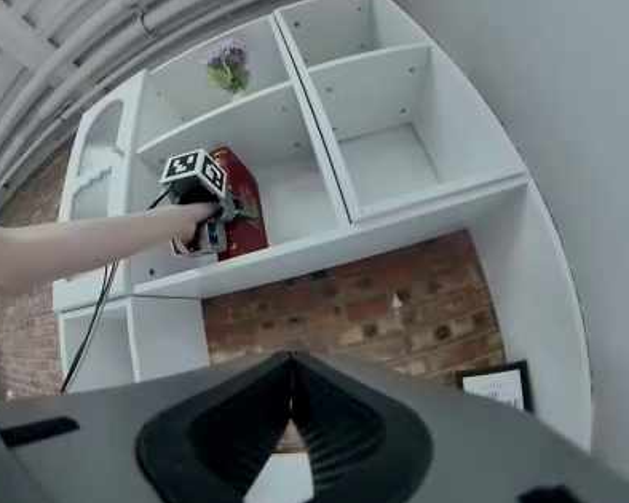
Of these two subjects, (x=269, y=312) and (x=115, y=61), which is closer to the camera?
(x=269, y=312)

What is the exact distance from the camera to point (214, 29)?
0.899 m

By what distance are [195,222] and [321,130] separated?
9.74 inches

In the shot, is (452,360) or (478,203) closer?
(478,203)

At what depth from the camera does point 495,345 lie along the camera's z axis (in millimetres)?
525

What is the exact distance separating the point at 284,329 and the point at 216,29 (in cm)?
145.5

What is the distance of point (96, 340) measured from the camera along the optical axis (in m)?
0.464

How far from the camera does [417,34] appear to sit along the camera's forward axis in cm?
38.1

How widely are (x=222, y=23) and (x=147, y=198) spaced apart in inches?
44.86

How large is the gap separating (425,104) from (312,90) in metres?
0.290

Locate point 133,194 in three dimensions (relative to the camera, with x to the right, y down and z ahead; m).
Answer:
(-0.379, -0.118, 0.415)

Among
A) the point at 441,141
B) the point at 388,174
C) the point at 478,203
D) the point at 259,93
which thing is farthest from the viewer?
the point at 388,174

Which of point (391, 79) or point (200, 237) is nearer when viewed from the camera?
point (200, 237)

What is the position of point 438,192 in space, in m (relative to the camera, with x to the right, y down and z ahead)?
(0.170, -0.078, 0.309)

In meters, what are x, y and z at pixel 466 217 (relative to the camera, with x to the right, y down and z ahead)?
(0.300, -0.062, 0.436)

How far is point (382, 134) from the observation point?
2.000 feet

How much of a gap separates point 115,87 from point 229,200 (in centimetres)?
145.5

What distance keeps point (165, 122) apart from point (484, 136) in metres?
0.785

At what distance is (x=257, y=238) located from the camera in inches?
20.34

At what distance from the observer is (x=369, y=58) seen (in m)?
0.379

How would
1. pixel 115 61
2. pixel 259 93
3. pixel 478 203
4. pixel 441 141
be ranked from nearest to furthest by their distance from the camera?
pixel 478 203, pixel 259 93, pixel 441 141, pixel 115 61

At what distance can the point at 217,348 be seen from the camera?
631mm

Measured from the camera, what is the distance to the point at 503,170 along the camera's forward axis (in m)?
0.307
